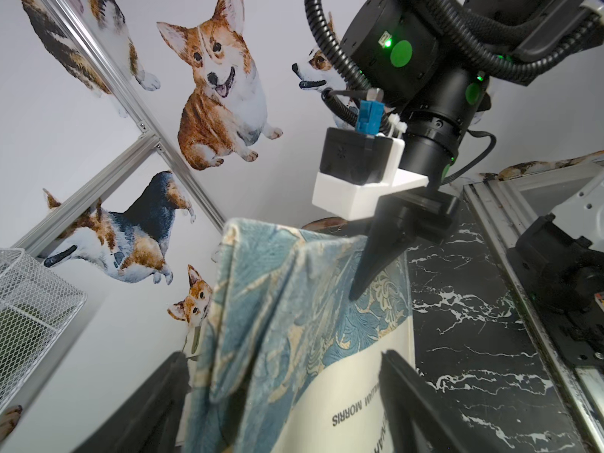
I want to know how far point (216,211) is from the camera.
Around 849 millimeters.
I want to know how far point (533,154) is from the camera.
Around 612 millimeters.
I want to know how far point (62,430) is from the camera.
Around 415 millimeters.
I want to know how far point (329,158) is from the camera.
Around 149 millimeters.
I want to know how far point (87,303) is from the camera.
Around 485 millimeters.
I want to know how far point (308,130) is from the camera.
Around 643 millimeters.
